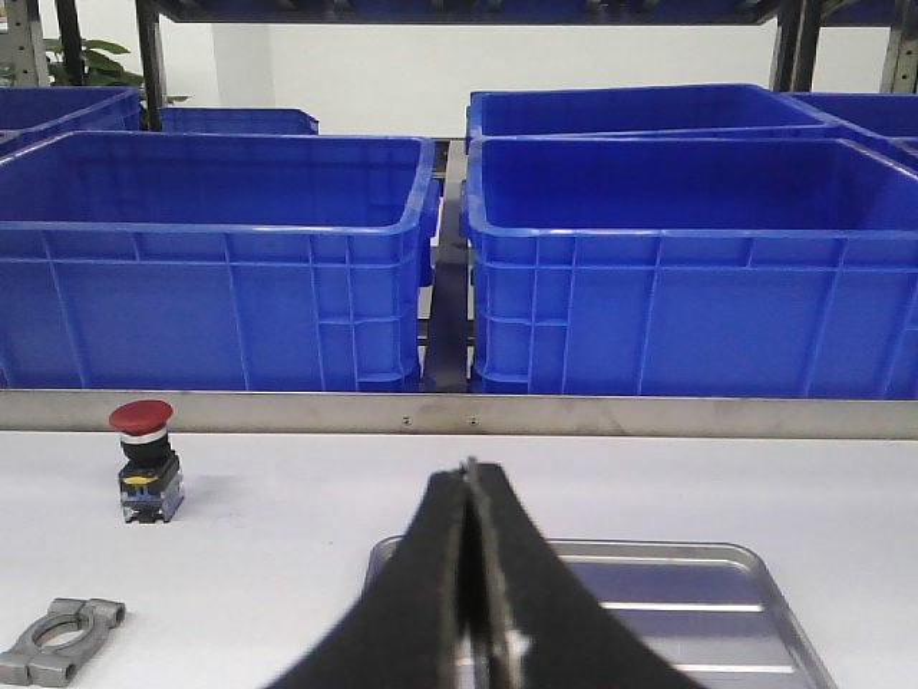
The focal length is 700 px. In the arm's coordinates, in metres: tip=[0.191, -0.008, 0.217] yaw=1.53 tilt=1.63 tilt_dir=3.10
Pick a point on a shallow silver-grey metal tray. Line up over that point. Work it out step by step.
Shallow silver-grey metal tray: at (706, 603)
Spot straight below the gripper: below the image
Offset right in the image ≈ 0.127 m
Offset up in the image ≈ 0.234 m
Image right, in the arm's axes = (cos(yaw), sin(yaw)) = (cos(1.53), sin(1.53)) = (0.041, 0.999)
Image up, in the arm's axes = (-sin(yaw), cos(yaw)) = (-0.999, 0.041)
Move = offset right × image right + offset up × image up = 0.127 × (0.041, 0.999) + 0.234 × (-0.999, 0.041) = (-0.229, 0.136) m
Target = tip + move = (0.191, -0.008) + (-0.229, 0.136) = (-0.038, 0.128) m
Length of the move = √((-0.229)² + 0.136²) = 0.266 m
Lined up already (within 0.02 m)? 0.266 ≥ 0.02, so no
